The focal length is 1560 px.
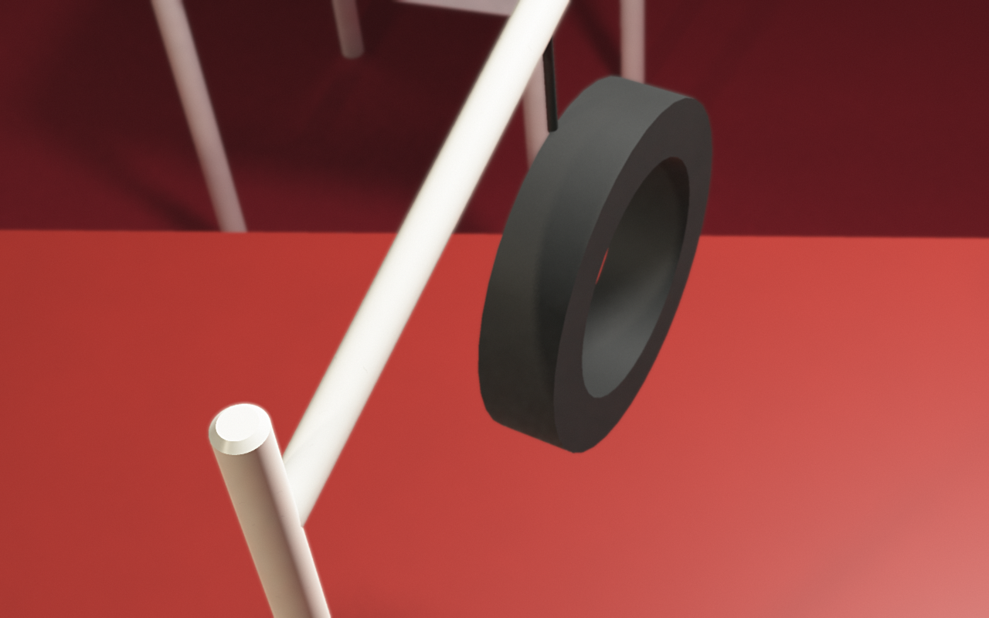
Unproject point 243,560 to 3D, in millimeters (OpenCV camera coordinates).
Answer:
(-111, 111, 684)

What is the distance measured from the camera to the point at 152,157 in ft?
6.41

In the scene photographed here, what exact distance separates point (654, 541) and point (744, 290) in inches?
5.95

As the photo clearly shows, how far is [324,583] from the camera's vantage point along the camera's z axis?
673 millimetres

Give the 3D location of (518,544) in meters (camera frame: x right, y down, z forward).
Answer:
(0.010, 0.103, 0.679)

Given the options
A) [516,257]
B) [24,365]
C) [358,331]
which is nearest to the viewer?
[358,331]

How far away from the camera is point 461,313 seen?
0.77 metres

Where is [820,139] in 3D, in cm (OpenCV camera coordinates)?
(39.6, -20.6, 188.8)

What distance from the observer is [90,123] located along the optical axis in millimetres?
2006

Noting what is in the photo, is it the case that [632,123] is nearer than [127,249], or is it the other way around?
[632,123]

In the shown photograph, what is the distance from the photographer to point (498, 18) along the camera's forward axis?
2.08 metres

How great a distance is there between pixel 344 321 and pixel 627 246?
0.29 m

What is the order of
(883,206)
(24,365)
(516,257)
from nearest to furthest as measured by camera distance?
(516,257) → (24,365) → (883,206)

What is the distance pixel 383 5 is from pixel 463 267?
1.40 meters

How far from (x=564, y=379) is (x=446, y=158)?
8.6 centimetres

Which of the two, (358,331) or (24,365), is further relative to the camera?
(24,365)

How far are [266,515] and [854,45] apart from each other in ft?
5.82

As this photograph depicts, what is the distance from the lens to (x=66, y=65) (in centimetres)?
208.6

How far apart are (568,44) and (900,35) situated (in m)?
0.43

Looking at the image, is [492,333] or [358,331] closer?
[358,331]

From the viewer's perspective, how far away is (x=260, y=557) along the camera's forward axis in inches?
13.90

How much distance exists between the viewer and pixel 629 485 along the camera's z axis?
695mm

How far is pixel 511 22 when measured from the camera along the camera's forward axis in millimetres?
391
